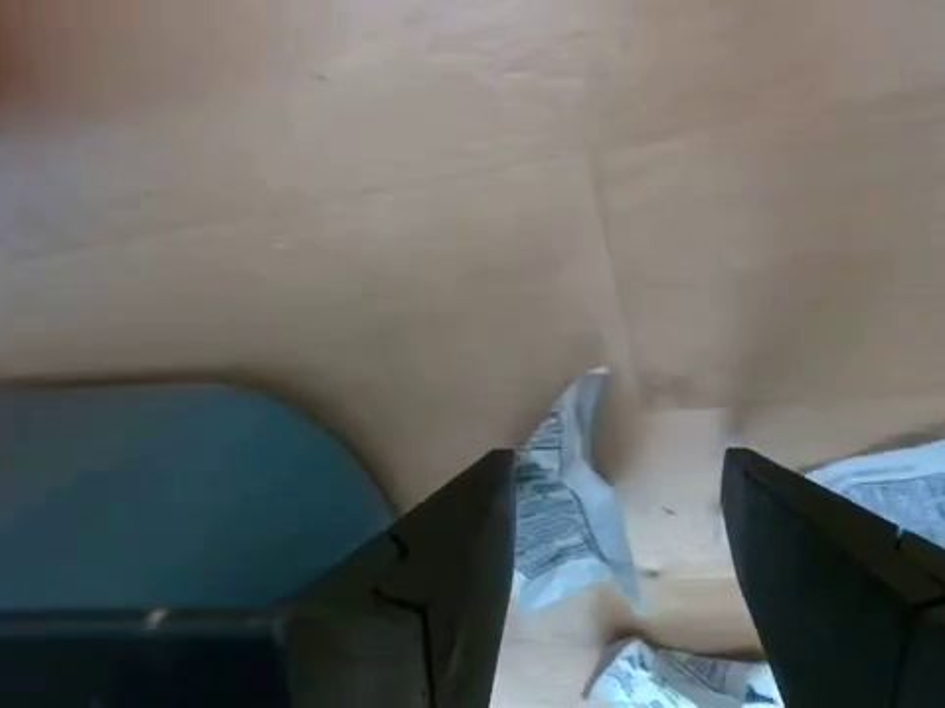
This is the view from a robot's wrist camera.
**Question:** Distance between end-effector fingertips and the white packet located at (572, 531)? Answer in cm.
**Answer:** 1.6 cm

